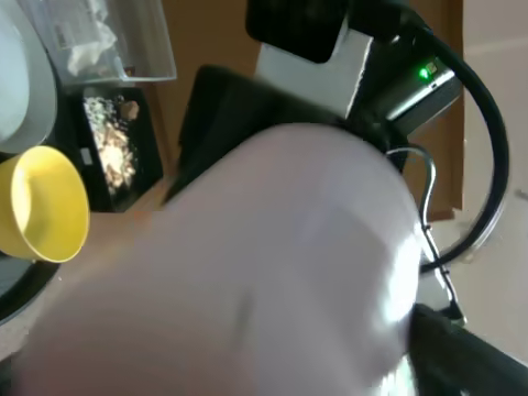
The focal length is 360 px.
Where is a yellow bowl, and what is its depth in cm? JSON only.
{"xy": [31, 199], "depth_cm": 39.5}
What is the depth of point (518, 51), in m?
2.212
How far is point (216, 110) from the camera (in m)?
0.161
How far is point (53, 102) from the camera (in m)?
0.441
